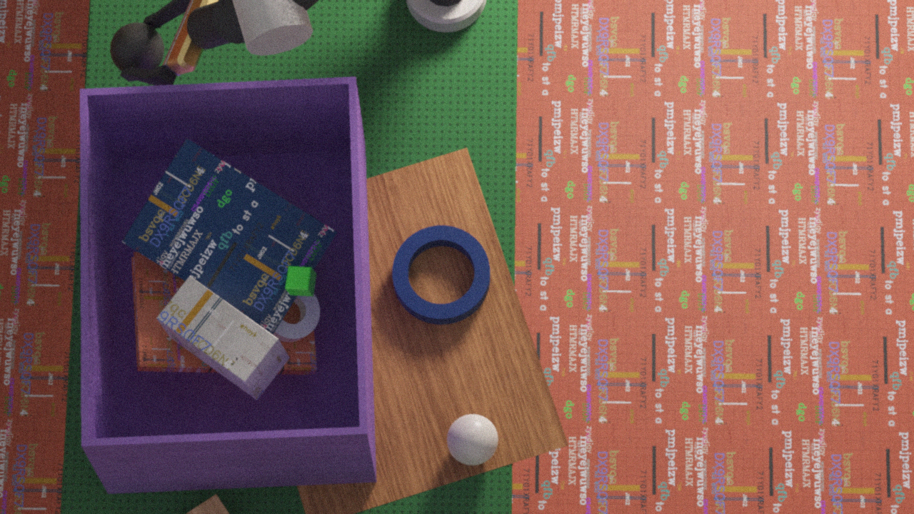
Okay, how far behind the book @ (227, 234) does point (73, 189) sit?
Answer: 92 centimeters.
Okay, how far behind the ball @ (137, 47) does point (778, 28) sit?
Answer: 86 centimeters.
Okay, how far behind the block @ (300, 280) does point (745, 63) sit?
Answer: 97 centimeters.
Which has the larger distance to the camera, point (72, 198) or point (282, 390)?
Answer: Point (72, 198).
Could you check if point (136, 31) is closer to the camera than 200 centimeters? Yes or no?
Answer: No.
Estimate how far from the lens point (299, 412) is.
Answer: 346 centimeters.
